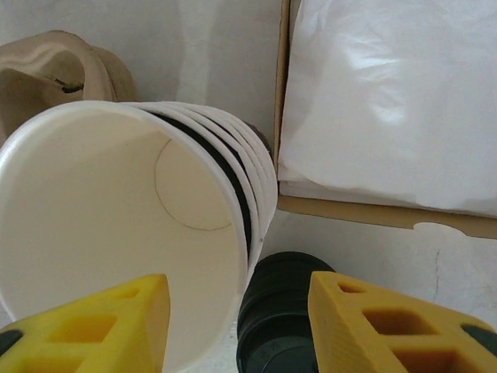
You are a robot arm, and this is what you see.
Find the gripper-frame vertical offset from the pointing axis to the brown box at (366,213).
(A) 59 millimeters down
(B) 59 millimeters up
(A)
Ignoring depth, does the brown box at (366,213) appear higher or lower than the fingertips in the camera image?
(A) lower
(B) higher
(B)
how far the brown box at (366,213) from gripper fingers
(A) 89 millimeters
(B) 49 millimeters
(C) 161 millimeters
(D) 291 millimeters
(C)
